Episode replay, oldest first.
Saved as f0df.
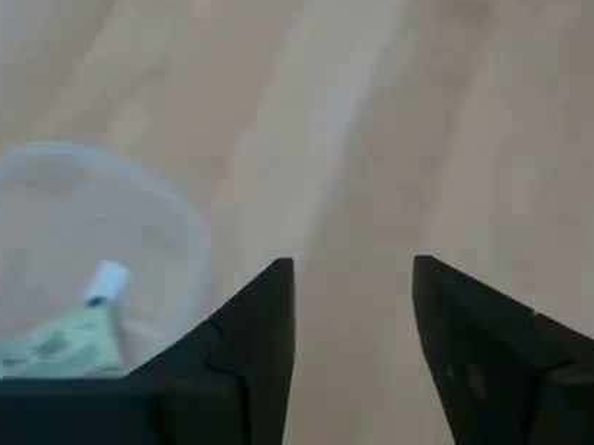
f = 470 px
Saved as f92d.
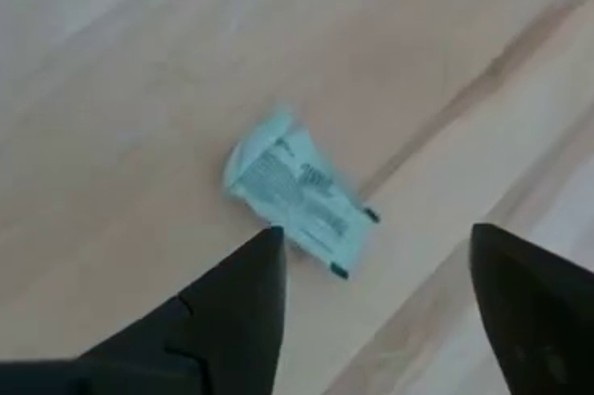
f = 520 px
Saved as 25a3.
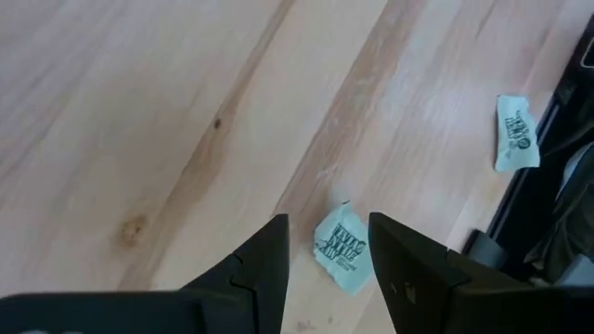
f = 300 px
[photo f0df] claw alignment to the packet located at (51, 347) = 0.116 metres to the left, then 0.071 metres down
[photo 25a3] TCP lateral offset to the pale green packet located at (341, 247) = 0.014 metres to the right
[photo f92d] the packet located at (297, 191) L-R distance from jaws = 0.020 metres to the left
